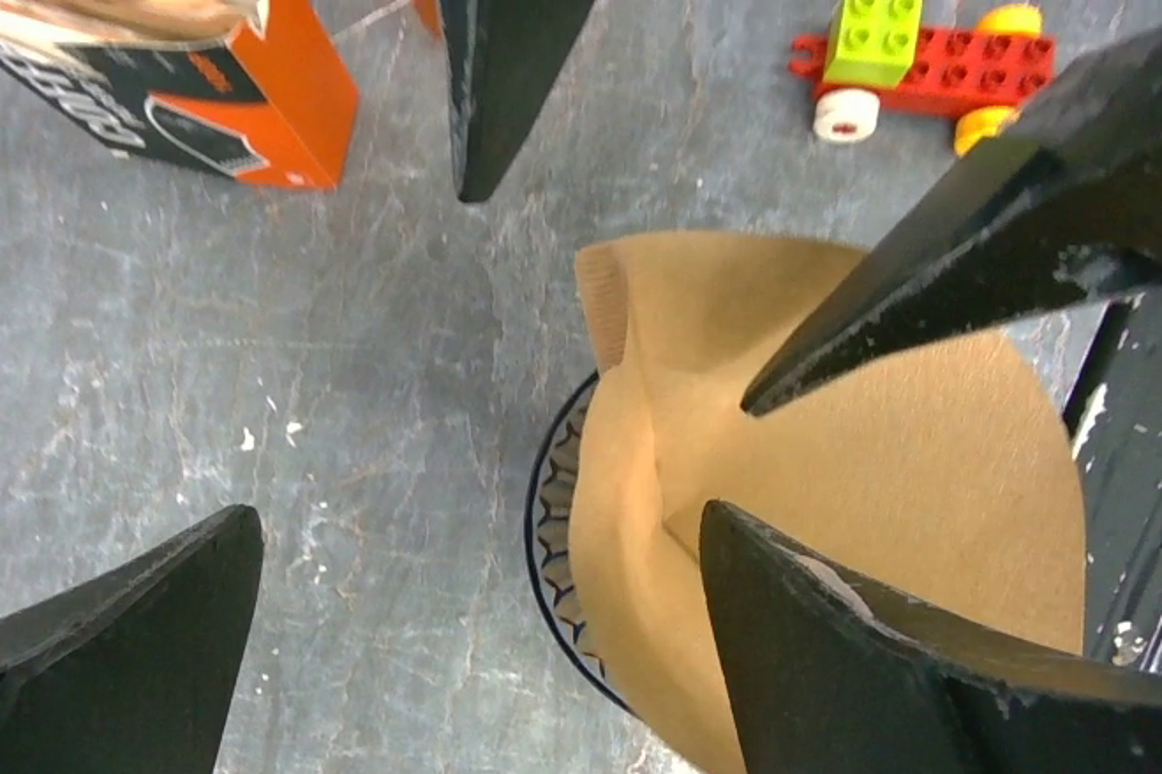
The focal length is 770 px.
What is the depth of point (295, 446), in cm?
38.6
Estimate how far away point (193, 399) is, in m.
0.395
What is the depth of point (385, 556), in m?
0.376
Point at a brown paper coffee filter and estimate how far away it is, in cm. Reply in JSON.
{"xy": [907, 468], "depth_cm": 15.1}
